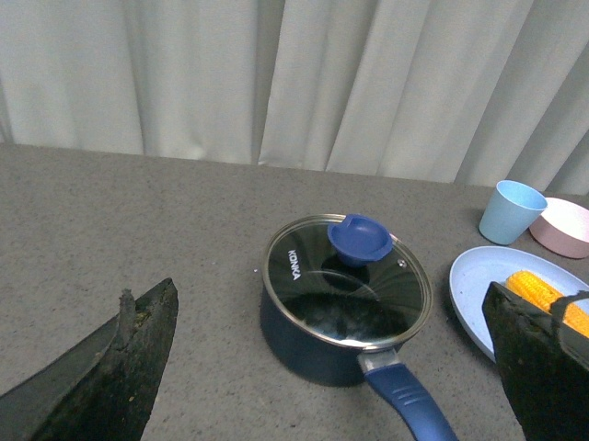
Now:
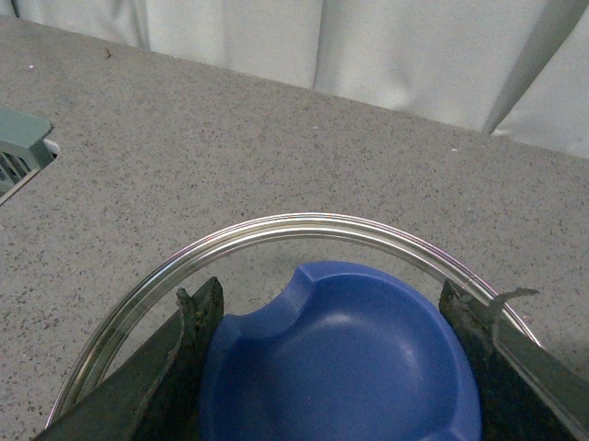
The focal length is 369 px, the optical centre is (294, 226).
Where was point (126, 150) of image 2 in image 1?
[18, 208]
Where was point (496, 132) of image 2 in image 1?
[259, 163]
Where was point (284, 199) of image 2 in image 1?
[133, 218]
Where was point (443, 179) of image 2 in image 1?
[227, 192]
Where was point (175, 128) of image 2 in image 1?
[51, 190]
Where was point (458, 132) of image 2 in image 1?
[237, 166]
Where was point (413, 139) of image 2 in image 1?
[210, 174]
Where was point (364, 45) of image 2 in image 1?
[169, 125]
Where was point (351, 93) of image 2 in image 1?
[169, 153]
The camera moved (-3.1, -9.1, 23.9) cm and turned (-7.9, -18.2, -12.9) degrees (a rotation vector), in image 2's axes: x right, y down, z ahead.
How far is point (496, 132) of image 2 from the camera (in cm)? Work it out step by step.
In image 1: (259, 163)
Lens distortion: small
With the camera's turn undone = (259, 163) rotated by (7.9, 18.2, 12.9) degrees = (400, 114)
Shift in x = 400 - 496 = -96 px
Pixels from centre = 400 - 294 = 106 px
Depth = (focal length · move right - pixels from centre · move ahead) / shift = (369 · (-3.1) - 106 · 23.9) / (-96) = (-1143.9 - 2533.4) / (-96) = -3677.3 / (-96) = 38.3 cm
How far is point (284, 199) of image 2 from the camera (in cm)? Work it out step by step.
In image 1: (133, 218)
Lens distortion: small
With the camera's turn undone = (133, 218) rotated by (7.9, 18.2, 12.9) degrees = (268, 148)
Shift in y = 148 - 199 = -51 px
Pixels from centre = 148 - 226 = -78 px
Depth = (focal length · move down - pixels from centre · move ahead) / shift = (369 · (-9.1) - (-78) · 23.9) / (-51) = (-3357.9 - (-1864.2)) / (-51) = -1493.7 / (-51) = 29.3 cm
